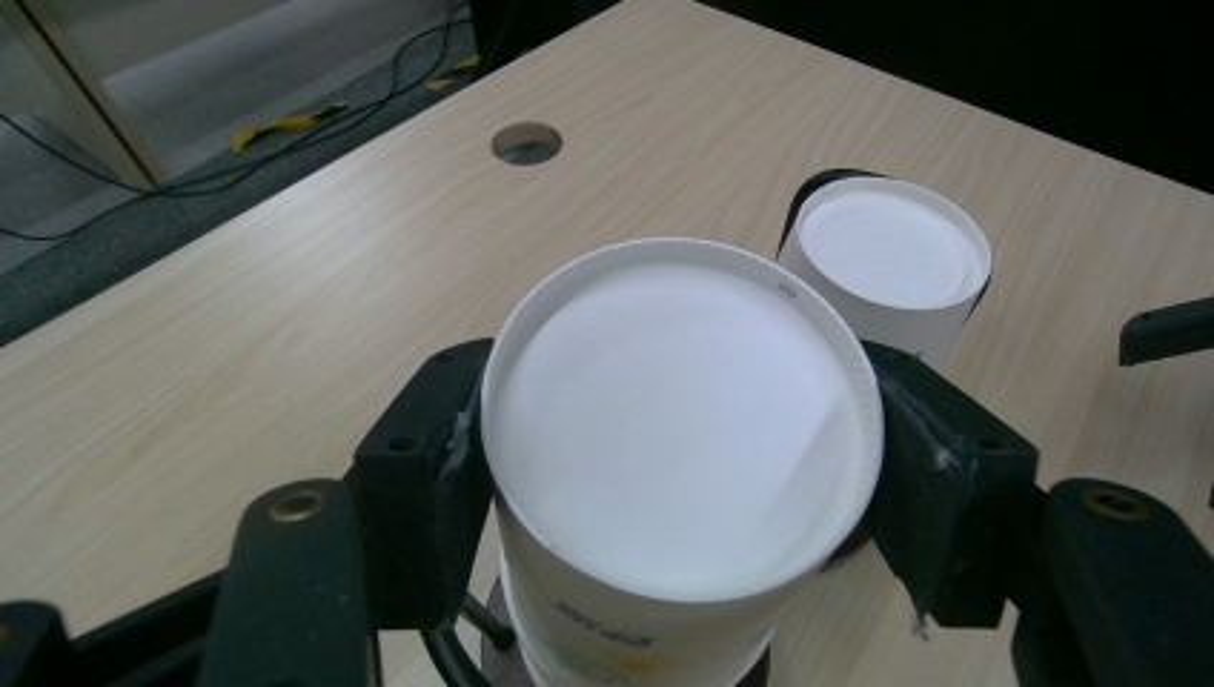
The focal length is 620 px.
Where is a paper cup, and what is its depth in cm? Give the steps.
Position in the image: (680, 405)
Endpoints: (491, 462), (877, 462)
Span in the image = 877 - 491 = 386 px
Physical span: about 4.9 cm
Depth = focal length * physical span / span in the image = 620 * 4.9 / 386 = 7.9 cm
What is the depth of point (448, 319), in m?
0.33
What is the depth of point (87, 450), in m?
0.28
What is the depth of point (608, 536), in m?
0.07
